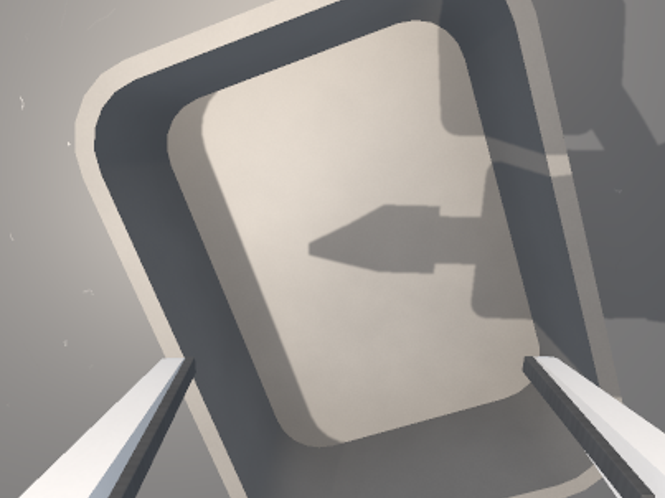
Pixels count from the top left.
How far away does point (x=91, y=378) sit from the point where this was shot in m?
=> 0.201 meters.
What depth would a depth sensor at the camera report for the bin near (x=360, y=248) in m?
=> 0.179 meters.
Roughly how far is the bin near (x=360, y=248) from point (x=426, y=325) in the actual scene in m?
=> 0.044 meters.
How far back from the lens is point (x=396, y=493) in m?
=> 0.162 meters.
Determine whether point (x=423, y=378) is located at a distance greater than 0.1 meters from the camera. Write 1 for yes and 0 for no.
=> 1
